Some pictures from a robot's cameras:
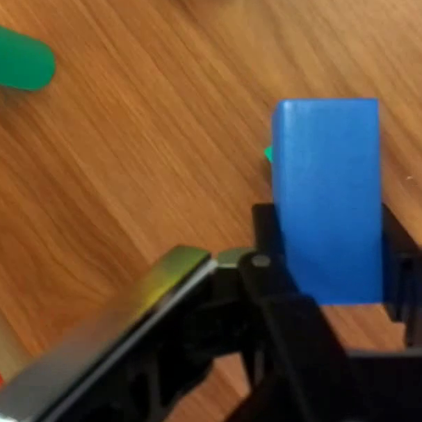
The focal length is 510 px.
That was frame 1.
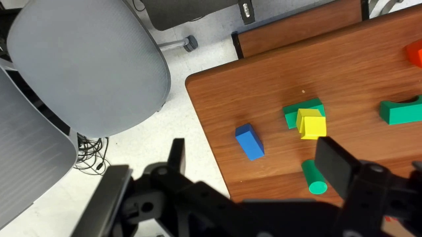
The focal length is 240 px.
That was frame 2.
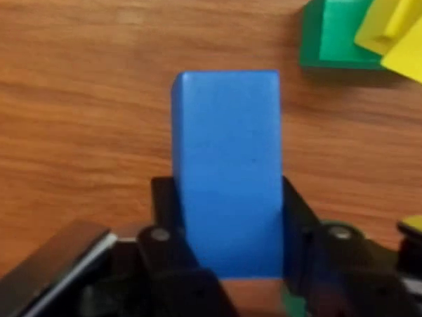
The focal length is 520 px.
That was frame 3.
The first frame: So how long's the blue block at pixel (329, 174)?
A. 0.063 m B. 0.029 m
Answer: A.
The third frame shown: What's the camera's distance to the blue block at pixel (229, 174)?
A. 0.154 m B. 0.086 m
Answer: A.
